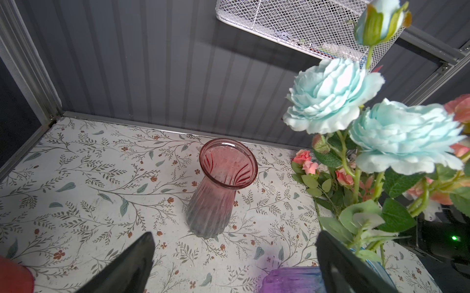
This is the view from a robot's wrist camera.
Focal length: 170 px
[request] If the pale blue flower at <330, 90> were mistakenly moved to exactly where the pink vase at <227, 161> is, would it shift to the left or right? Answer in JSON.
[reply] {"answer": "left"}
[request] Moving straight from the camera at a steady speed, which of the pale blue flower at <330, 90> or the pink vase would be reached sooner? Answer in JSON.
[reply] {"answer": "the pale blue flower"}
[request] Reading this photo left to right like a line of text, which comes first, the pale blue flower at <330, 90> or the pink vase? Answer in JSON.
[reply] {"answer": "the pink vase"}
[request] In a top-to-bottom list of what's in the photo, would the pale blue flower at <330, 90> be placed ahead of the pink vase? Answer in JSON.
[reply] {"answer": "yes"}
